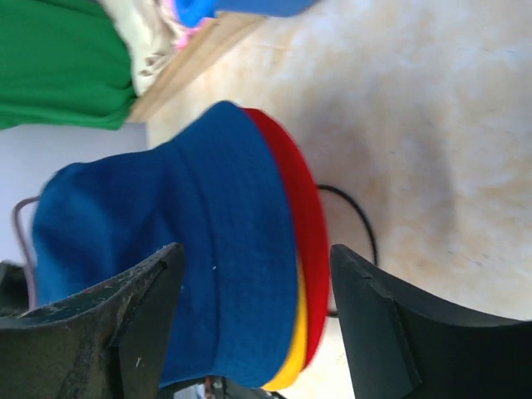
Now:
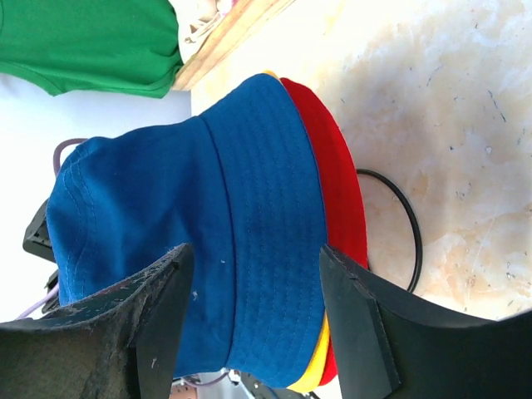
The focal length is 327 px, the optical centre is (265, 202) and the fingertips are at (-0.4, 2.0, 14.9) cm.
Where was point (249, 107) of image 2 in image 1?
[216, 129]
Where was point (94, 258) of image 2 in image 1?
[82, 261]
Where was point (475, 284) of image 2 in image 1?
[424, 266]
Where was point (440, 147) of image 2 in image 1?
[382, 152]
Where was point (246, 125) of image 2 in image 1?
[214, 144]
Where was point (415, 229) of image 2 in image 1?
[368, 226]
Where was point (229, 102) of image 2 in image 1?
[197, 126]
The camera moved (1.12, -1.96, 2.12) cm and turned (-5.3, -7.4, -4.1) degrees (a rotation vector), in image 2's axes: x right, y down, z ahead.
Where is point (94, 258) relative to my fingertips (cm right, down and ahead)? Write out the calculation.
Same point in image 1: (82, 261)
Lens distortion: small
Corrected for the turn = (82, 261) rotated by (5.3, 7.4, 4.1) degrees = (133, 217)
Shift in y = 217 − 258 = -41 px
Pixels from centre = 217 − 202 = 15 px
Depth = (focal length × move down − pixels from centre × move ahead) / shift = (327 × (-1.96) − 15 × 2.12) / (-41) = (-640.92 − 31.8) / (-41) = -672.72 / (-41) = 16.4 cm
Right of the camera ≈ -8.7 cm
Down from the camera ≈ 2.9 cm
From the fingertips = (right, down, depth) − fingertips = (-8.7, 2.9, 16.4) − (-0.4, 2.0, 14.9) = (-8.3, 0.9, 1.5) cm
Between the fingers? no
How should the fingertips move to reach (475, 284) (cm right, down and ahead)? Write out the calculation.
Same point in image 1: (424, 266)
Lens distortion: small
Corrected for the turn = (424, 266) rotated by (5.3, 7.4, 4.1) degrees = (473, 252)
Shift in y = 252 − 284 = -32 px
Pixels from centre = 252 − 202 = 50 px
Depth = (focal length × move down − pixels from centre × move ahead) / shift = (327 × (-1.96) − 50 × 2.12) / (-32) = (-640.92 − 106) / (-32) = -746.92 / (-32) = 23.3 cm
Right of the camera ≈ 15.2 cm
Down from the camera ≈ 6.0 cm
From the fingertips = (right, down, depth) − fingertips = (15.2, 6.0, 23.3) − (-0.4, 2.0, 14.9) = (15.6, 4.0, 8.4) cm
Between the fingers? no
